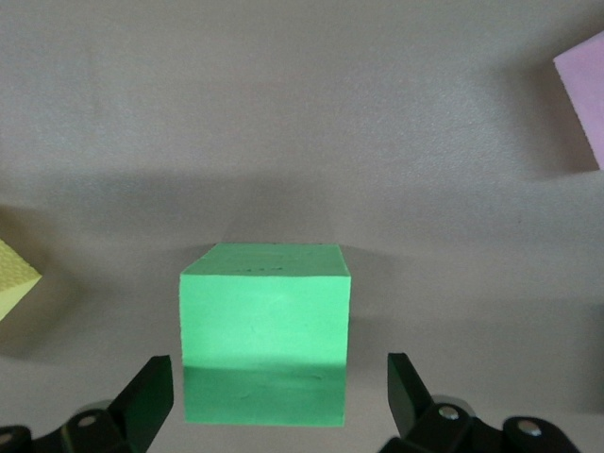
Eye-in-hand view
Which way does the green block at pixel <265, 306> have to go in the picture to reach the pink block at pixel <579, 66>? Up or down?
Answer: Up.
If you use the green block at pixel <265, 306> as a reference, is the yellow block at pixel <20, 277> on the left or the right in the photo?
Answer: Left.
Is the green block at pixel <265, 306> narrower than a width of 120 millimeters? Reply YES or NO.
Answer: YES.
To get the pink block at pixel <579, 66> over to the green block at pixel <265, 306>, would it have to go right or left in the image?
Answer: Left.
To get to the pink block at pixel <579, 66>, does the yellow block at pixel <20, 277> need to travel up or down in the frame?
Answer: Up.
